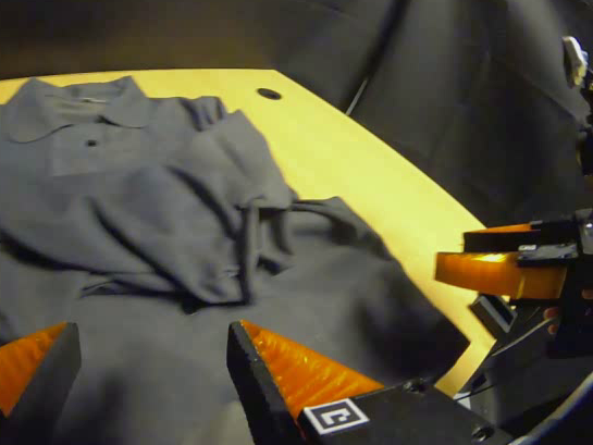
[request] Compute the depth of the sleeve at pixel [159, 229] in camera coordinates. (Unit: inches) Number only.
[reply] 9.9
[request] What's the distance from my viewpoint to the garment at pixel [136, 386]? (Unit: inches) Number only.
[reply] 7.5
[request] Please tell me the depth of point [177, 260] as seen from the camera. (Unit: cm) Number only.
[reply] 24.4
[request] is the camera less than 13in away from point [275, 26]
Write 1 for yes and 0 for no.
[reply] 0
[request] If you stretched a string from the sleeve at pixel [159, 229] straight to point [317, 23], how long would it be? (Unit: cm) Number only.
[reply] 71.0
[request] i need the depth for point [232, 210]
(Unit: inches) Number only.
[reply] 11.4
